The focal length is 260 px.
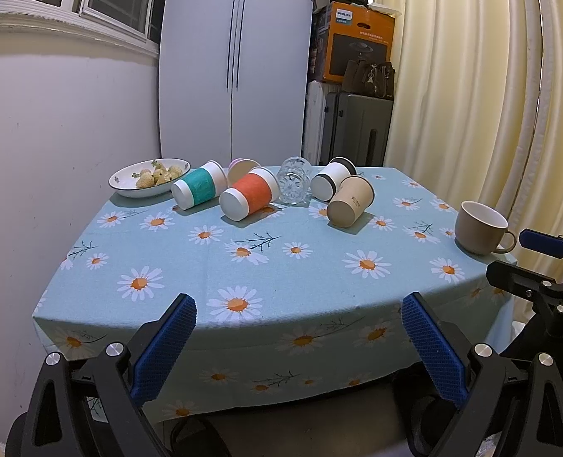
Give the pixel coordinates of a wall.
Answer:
[57, 121]

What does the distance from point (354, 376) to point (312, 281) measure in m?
0.213

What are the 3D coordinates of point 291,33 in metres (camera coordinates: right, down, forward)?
(0.043, -1.288, 1.346)

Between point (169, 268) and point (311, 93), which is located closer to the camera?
point (169, 268)

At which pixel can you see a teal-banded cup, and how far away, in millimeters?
[197,190], 443 millimeters

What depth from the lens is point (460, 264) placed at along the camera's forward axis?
0.338 meters

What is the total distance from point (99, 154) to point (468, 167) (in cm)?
155.7

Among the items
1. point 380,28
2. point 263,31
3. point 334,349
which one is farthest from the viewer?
point 263,31

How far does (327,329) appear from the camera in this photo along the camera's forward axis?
279mm

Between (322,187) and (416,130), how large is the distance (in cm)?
102.5

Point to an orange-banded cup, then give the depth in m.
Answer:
(249,199), 0.414 m

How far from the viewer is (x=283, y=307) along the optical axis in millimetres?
274

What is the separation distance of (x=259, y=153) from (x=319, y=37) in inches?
35.78

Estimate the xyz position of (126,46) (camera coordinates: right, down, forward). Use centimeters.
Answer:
(-75.8, -84.9, 82.5)

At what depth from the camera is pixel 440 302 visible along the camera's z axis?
30.9cm

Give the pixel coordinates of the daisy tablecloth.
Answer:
(283,279)

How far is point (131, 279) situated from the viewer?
29.2 cm

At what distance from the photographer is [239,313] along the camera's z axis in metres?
0.263

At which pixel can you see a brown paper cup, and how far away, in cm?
[350,207], 39.8 cm

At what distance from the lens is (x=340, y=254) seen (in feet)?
1.186

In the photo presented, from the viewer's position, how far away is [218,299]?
27.9 cm

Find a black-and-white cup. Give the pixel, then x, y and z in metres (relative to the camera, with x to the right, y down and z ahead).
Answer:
[333,179], at (0.100, -0.094, 0.489)
